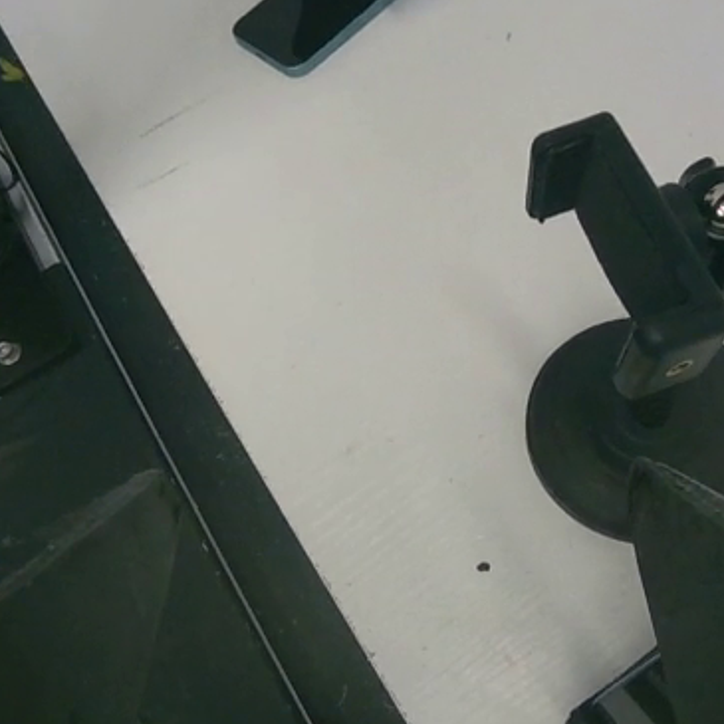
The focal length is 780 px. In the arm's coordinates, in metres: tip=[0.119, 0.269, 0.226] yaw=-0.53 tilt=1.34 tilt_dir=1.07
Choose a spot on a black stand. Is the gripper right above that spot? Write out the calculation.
Black stand: at (651, 385)
Where the gripper would land: (469, 645)
Offset right in the picture ≈ 0.060 m
Offset up in the picture ≈ 0.042 m
Picture right, in the arm's axes = (cos(yaw), sin(yaw)) = (cos(-0.53), sin(-0.53)) = (0.863, -0.506)
Picture up, in the arm's axes = (-sin(yaw), cos(yaw)) = (0.506, 0.863)
Move = offset right × picture right + offset up × picture up = 0.060 × (0.863, -0.506) + 0.042 × (0.506, 0.863) = (0.073, 0.006) m
Target = tip + move = (0.119, 0.269) + (0.073, 0.006) = (0.192, 0.275) m
Length of the move = √(0.073² + 0.006²) = 0.073 m
Lined up (within 0.02 m)? 0.073 ≥ 0.02, so no
